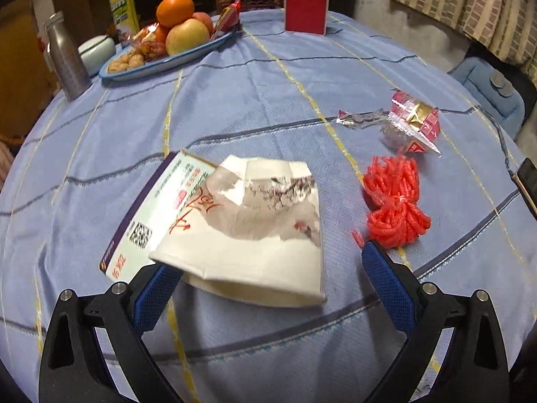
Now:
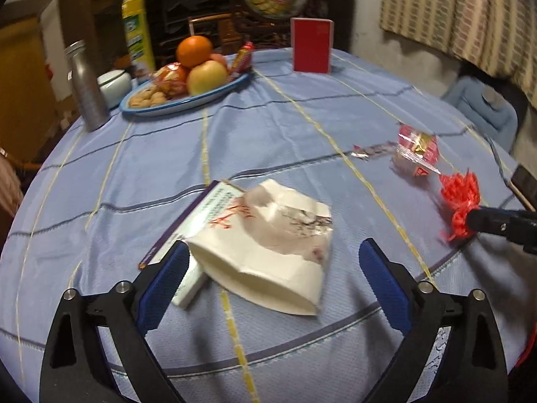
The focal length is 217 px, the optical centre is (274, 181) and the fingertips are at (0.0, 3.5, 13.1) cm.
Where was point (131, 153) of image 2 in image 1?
[101, 121]
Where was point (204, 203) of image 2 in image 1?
[162, 180]
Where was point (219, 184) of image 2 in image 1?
[177, 155]
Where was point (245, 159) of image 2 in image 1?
[210, 123]
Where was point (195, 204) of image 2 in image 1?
[152, 181]
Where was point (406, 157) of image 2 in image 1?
[399, 128]
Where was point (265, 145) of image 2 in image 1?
[236, 107]
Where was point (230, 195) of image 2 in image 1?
[190, 167]
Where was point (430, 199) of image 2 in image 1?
[426, 182]
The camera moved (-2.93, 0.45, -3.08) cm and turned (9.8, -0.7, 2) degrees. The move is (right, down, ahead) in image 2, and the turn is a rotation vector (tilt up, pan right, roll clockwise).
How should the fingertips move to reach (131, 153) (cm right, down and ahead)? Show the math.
In image 1: (101, 121)
Lens distortion: too large to triangulate
Depth by eye ≈ 26.2 cm
Right of the camera ≈ -20.7 cm
Down from the camera ≈ -4.0 cm
From the fingertips = (right, down, depth) - fingertips = (-20.7, -4.0, 26.2) - (0.0, 3.5, 13.1) = (-20.7, -7.5, 13.1) cm
Between the fingers? no
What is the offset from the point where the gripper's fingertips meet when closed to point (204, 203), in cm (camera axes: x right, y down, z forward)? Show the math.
In image 1: (162, 180)
Lens distortion: too large to triangulate
Depth by eye ≈ 16.5 cm
Right of the camera ≈ -5.6 cm
Down from the camera ≈ 1.7 cm
From the fingertips = (right, down, depth) - fingertips = (-5.6, 1.7, 16.5) - (0.0, 3.5, 13.1) = (-5.6, -1.8, 3.4) cm
Between the fingers? no
